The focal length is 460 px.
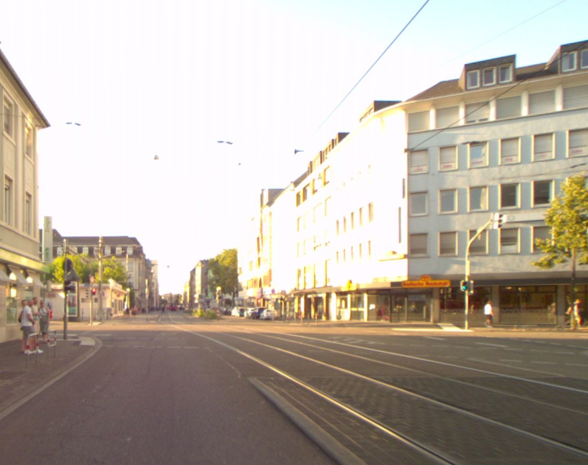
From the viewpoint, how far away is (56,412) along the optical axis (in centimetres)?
626

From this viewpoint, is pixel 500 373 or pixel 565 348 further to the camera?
pixel 565 348

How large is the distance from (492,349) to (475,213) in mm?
20850

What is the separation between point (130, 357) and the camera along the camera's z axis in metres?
13.4

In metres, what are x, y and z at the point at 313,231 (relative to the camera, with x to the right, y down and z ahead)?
(1.55, 0.10, 55.72)

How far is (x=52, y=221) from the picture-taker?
22.3 metres

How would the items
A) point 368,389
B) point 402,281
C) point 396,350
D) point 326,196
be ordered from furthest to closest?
point 326,196 > point 402,281 > point 396,350 > point 368,389

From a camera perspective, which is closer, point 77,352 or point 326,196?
point 77,352

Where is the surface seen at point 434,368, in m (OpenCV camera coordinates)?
(3.22, 3.37, 12.33)

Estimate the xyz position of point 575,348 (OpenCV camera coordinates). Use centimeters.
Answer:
(986, 452, 2037)

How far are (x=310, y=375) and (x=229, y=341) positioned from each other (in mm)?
9645

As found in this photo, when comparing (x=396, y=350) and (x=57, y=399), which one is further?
(x=396, y=350)

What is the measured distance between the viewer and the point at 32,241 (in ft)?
67.1

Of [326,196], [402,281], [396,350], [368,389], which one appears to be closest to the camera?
[368,389]

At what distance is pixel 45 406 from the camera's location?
662 centimetres

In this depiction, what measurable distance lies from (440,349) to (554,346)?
18.5 feet

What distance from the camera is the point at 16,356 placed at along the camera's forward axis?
12.6m

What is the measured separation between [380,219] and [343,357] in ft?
87.3

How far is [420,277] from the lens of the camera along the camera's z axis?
125 ft

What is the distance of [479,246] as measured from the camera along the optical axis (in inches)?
1496

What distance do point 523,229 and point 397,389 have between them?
3129 cm

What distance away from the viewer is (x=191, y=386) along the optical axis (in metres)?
8.76

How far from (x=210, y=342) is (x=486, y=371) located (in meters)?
10.2
